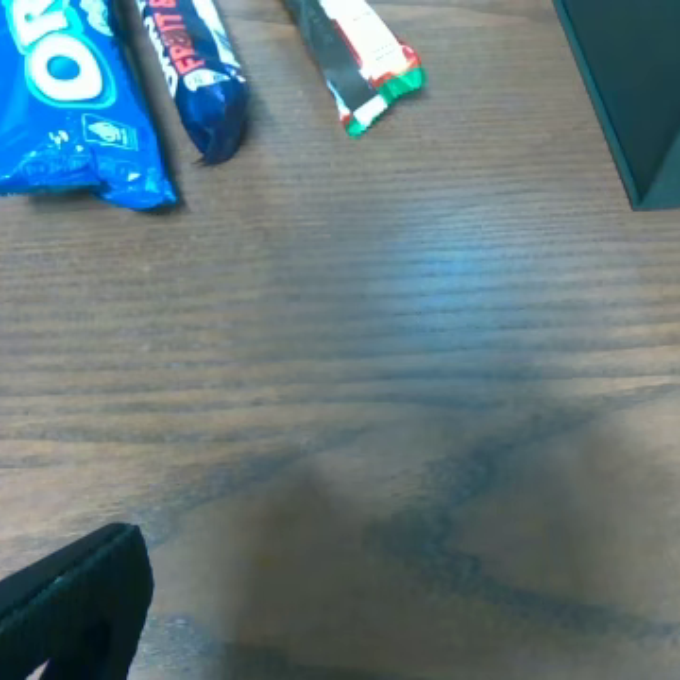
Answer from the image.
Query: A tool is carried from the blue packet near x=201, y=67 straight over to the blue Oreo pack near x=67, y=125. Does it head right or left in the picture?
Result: left
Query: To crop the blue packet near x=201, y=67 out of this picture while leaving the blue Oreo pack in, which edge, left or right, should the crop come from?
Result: right
